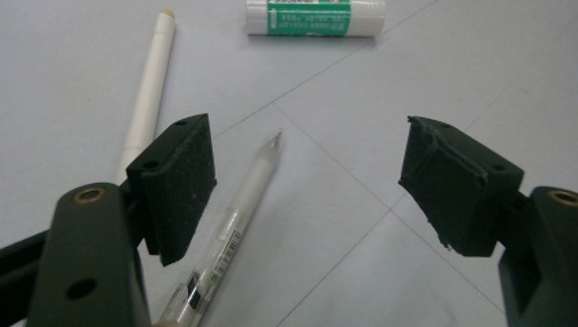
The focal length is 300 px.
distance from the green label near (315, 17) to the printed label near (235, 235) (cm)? 15.3 centimeters
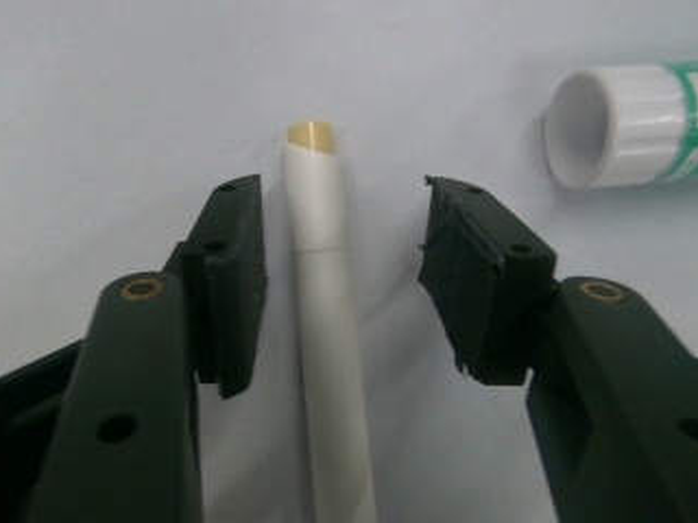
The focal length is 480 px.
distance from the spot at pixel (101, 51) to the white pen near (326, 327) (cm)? 8.2 centimeters
